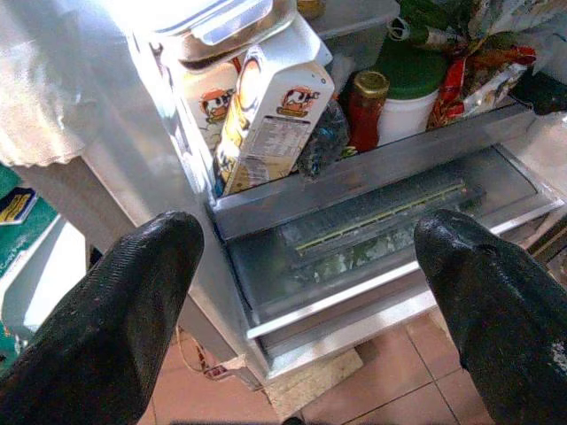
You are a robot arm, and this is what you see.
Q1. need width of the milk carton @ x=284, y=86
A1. It measures about 87 mm.

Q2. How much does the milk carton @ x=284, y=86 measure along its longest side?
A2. Probably 175 mm.

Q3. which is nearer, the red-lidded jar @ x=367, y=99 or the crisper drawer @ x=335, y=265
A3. The red-lidded jar is closest.

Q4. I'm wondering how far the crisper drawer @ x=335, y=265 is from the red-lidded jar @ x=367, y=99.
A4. Approximately 216 mm.

